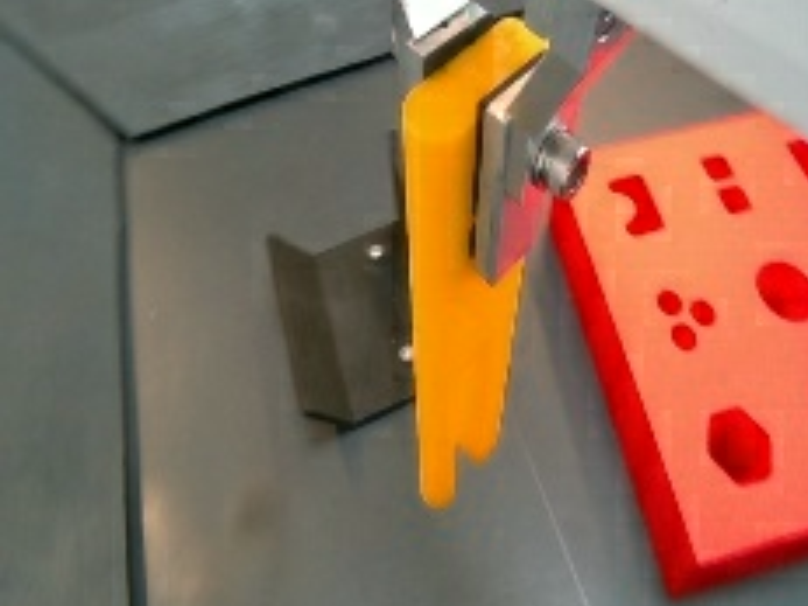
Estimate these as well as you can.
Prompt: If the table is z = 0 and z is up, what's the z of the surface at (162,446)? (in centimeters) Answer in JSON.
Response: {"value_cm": 0.0}

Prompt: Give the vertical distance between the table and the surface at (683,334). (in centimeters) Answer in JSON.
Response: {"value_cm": 4.8}

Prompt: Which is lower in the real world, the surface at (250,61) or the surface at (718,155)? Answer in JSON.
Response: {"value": "surface at (250,61)"}

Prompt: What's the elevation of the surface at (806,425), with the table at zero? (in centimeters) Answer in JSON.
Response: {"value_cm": 5.0}

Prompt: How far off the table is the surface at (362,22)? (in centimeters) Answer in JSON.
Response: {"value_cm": 2.4}

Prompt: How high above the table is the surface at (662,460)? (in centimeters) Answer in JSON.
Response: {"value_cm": 4.9}

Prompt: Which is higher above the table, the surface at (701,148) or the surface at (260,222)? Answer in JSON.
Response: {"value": "surface at (701,148)"}

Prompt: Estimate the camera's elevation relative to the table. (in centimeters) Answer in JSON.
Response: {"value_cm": 32.9}

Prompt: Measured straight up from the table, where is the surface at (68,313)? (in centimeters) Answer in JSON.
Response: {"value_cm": 3.3}

